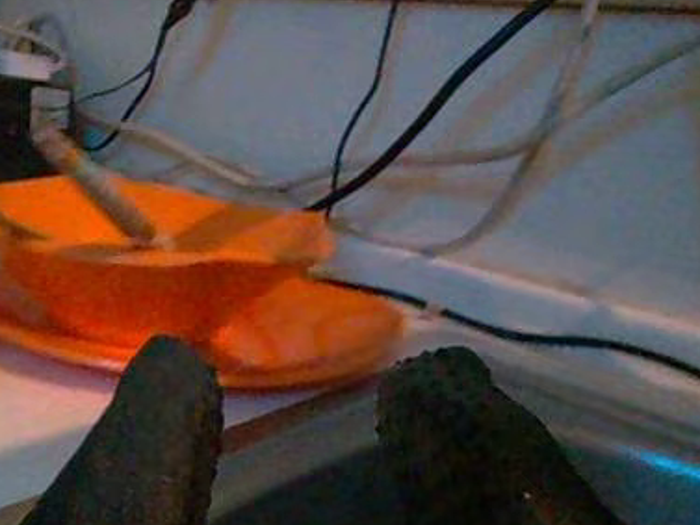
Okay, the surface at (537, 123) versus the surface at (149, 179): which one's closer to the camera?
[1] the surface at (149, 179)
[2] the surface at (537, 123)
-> 2
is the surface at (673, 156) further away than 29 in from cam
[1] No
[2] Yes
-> 1
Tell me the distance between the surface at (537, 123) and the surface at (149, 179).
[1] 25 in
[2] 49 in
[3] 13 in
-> 3
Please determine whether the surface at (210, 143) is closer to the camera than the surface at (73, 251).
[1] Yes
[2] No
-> 2
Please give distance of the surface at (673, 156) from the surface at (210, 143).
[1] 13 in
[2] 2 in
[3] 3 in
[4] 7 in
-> 1
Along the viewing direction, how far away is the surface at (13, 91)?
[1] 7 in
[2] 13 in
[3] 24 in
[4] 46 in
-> 3
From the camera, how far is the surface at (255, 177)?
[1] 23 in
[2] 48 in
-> 1
